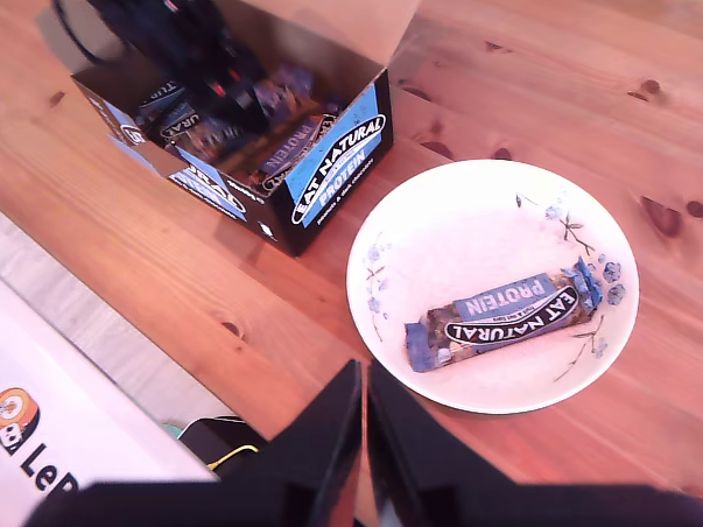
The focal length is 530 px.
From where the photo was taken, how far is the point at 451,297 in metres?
0.39

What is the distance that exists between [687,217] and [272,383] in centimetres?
33.7

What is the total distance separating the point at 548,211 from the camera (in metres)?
0.40

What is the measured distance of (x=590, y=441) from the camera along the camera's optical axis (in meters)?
0.34

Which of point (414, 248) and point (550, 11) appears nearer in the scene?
point (414, 248)

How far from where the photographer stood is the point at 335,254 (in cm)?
42.9

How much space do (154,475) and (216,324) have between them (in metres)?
0.11

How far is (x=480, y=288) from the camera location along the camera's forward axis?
1.271 feet

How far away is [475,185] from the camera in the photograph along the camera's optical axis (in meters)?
0.41

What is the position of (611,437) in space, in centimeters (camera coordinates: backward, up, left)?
(-33.7, -11.1, -16.6)

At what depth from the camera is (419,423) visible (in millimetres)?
96

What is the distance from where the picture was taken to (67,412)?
37.7cm

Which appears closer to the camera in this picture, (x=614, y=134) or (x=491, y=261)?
(x=491, y=261)

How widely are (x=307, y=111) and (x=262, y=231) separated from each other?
0.452ft

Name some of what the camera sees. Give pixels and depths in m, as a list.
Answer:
- counter [697, 112]: 0.446 m
- blue-wrapped bar [505, 316]: 0.354 m

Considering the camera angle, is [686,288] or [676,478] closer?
[676,478]

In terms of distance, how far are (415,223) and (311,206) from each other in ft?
0.27

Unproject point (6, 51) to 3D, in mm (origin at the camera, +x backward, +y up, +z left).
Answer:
(-621, 248, 404)
